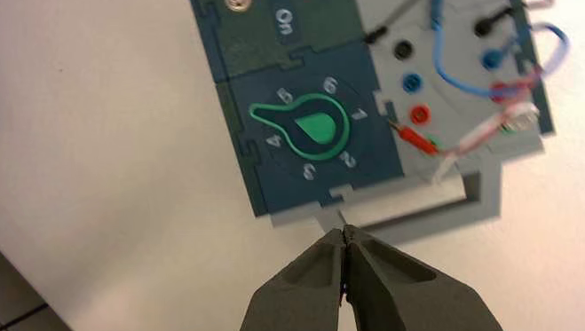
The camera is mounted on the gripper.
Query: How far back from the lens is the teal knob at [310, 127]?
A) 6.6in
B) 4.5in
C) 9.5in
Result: C)
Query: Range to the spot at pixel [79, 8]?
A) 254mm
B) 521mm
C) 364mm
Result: C)
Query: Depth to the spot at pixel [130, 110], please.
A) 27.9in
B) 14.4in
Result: B)
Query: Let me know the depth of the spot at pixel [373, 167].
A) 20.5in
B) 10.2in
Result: B)
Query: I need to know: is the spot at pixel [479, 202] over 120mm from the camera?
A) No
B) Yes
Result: B)
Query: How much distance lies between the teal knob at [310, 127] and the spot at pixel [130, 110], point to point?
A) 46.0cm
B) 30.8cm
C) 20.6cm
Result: C)
